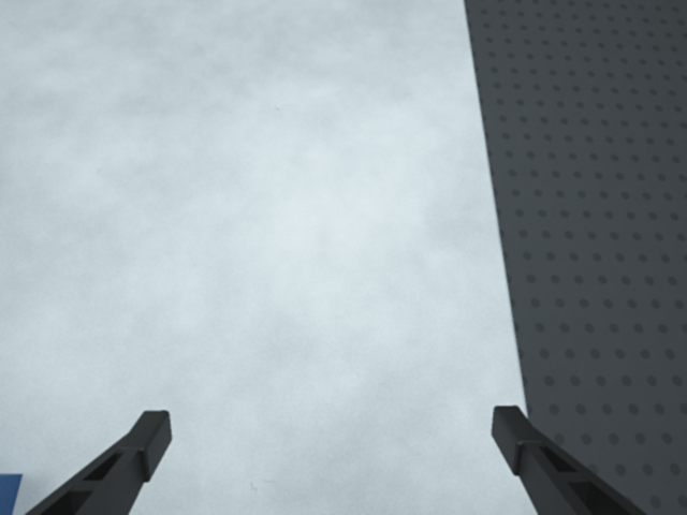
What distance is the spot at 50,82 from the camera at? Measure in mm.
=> 247 millimetres
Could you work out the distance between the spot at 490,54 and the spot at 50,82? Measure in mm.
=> 1198 millimetres
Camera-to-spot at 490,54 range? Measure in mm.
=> 1200 millimetres
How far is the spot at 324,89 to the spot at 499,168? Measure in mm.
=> 900 millimetres
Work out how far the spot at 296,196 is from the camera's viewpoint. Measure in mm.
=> 230 millimetres
